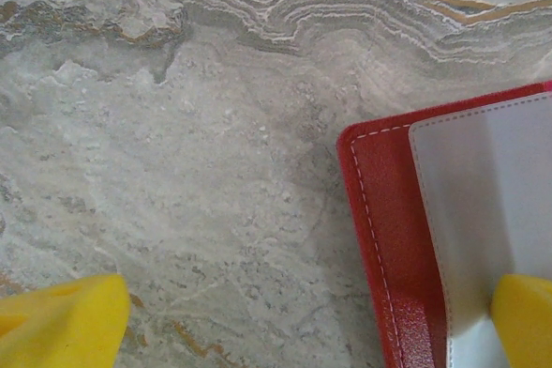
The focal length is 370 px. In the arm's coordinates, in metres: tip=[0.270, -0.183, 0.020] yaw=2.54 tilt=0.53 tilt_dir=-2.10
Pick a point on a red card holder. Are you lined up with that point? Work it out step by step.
Red card holder: at (373, 147)
Spot straight below the gripper: (310, 288)
Error right in the image ≈ 0.016 m
Error up in the image ≈ 0.037 m
Image right, in the arm's axes = (cos(yaw), sin(yaw)) = (cos(2.54), sin(2.54)) = (-0.824, 0.566)
Image up, in the arm's axes = (-sin(yaw), cos(yaw)) = (-0.566, -0.824)
Move = error right · image right + error up · image up = 0.016 · (-0.824, 0.566) + 0.037 · (-0.566, -0.824) = (-0.034, -0.021) m
Target = tip + move = (0.270, -0.183) + (-0.034, -0.021) = (0.236, -0.204) m
Length of the move = √((-0.034)² + (-0.021)²) = 0.040 m
Lined up (within 0.02 m)? 0.040 ≥ 0.02, so no
